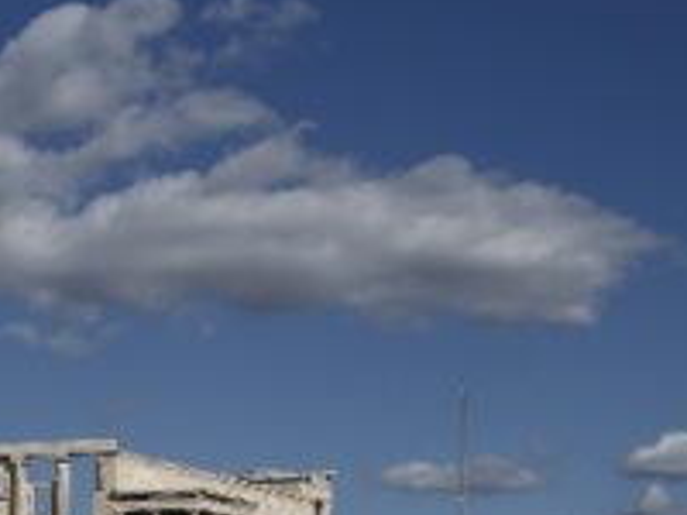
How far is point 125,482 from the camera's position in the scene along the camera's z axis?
75787 millimetres

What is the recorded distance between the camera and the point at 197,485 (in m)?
77.0

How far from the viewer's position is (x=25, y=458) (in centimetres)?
7557

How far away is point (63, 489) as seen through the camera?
246 ft

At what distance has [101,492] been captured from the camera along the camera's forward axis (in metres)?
75.3
